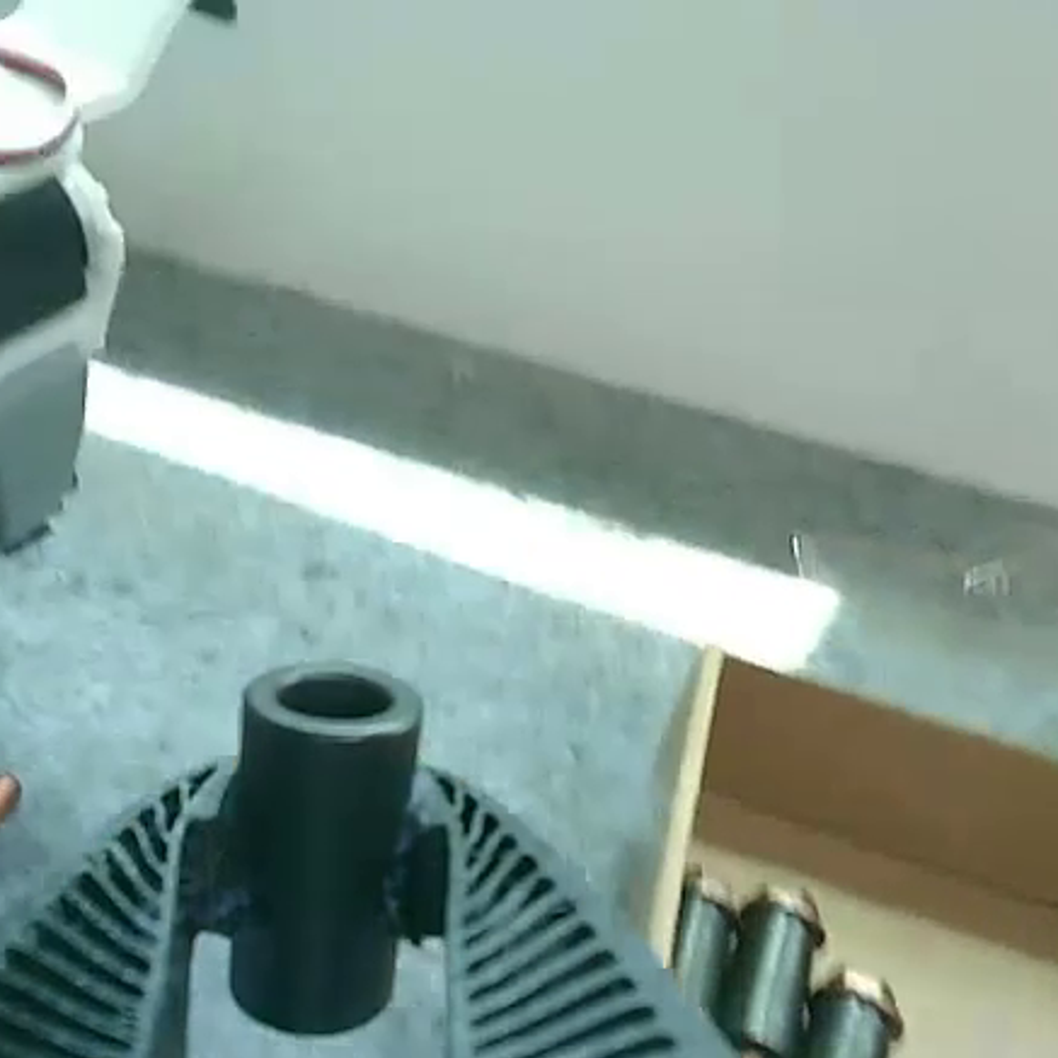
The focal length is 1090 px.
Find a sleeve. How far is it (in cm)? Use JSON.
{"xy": [325, 897], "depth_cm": 11.4}
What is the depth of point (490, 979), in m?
0.091
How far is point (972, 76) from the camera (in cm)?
37.2
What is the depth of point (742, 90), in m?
0.398
